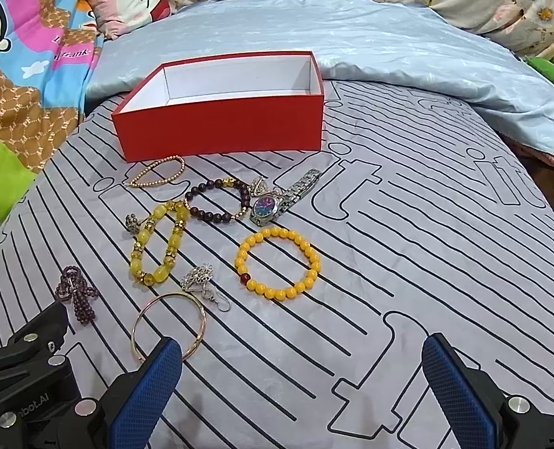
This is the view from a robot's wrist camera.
How far is the open red box at <224, 129> to the pale blue quilt at <378, 43>? I need it in m. No need to be exact. Use a full sentence. In the real scene, the open red box at <224, 129> and the pale blue quilt at <378, 43> are separated by 0.47 m, point to point.
Report the depth value at the pale blue quilt at <378, 43>. I need it in m. No need to be exact. Use a full sentence. The picture puts the pale blue quilt at <378, 43> at a depth of 0.58 m.
Between the watch at <267, 210> and the surface at <139, 133>, which is nearer the lens? Use a full sentence. Of the surface at <139, 133> and the watch at <267, 210>, nearest the camera position is the watch at <267, 210>.
The surface at <91, 361> or the open red box at <224, 129>: which one is farther away from the camera? Use a full sentence. Given the surface at <91, 361> and the open red box at <224, 129>, the farther one from the lens is the open red box at <224, 129>.
Can you see whether the surface at <154, 171> or the surface at <357, 201> is farther from the camera? Use a full sentence. Of the surface at <154, 171> and the surface at <357, 201>, the one with the larger depth is the surface at <154, 171>.
If I'm looking through this camera, how far away is the surface at <240, 164>? I need it in m. No need to be exact. Use a full sentence. The surface at <240, 164> has a depth from the camera of 0.32 m.
